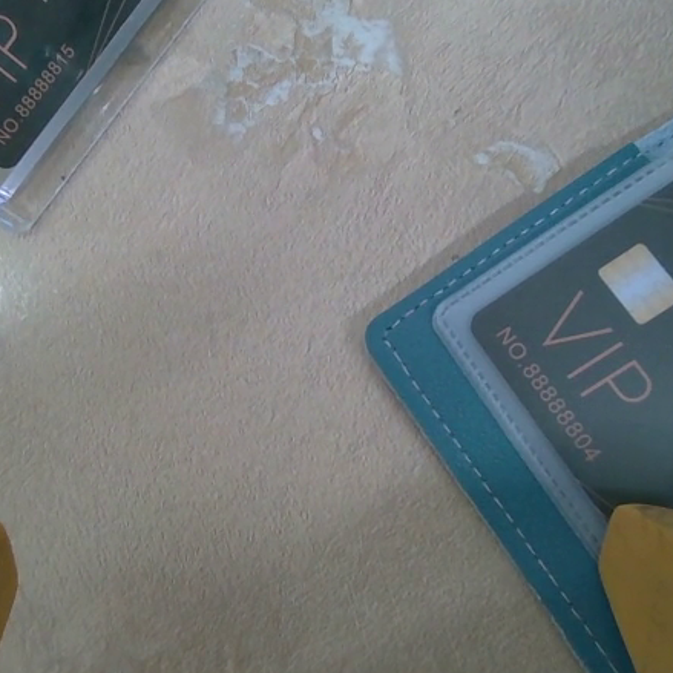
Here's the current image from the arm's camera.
Question: From the camera's perspective, should a hand pushing the card at x=641, y=371 sideways away from the gripper start on its right or left side?
Answer: Left

Question: Is the card at x=641, y=371's pixel column index in the image higher than the wallet at x=414, y=368's?
Answer: Yes

